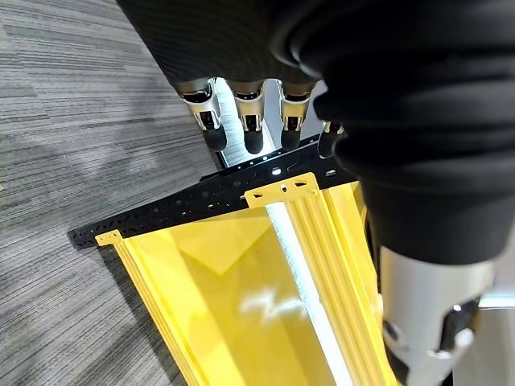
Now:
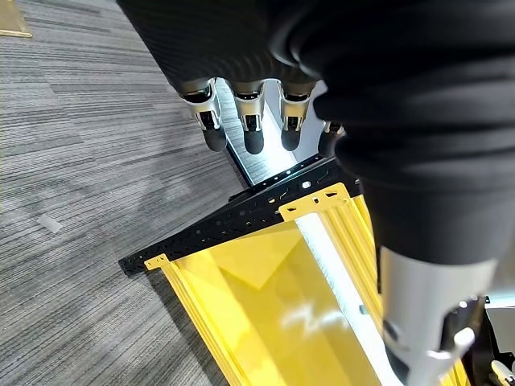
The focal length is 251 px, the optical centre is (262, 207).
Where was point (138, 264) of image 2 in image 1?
[89, 239]
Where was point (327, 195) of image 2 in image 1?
[296, 184]
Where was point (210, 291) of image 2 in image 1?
[167, 273]
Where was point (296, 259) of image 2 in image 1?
[263, 247]
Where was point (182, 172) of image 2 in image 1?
[150, 144]
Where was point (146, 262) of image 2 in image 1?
[97, 237]
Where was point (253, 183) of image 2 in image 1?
[228, 165]
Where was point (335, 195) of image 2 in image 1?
[304, 186]
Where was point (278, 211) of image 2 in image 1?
[243, 196]
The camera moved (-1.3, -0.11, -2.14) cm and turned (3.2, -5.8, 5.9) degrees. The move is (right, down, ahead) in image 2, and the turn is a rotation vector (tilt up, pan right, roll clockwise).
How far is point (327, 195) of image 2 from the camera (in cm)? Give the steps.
In image 1: (296, 184)
Lens distortion: small
With the camera's turn undone = (296, 184) rotated by (-3.2, 5.8, -5.9) degrees = (320, 193)
Disparity in x = 320 − 327 = -7 px, too small to triangulate
Depth ≈ 28.4 cm
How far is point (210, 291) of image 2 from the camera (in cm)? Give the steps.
In image 1: (167, 273)
Lens distortion: small
With the camera's turn undone = (167, 273) rotated by (-3.2, 5.8, -5.9) degrees = (201, 294)
Disparity in x = 201 − 210 = -9 px, too small to triangulate
Depth ≈ 53.9 cm
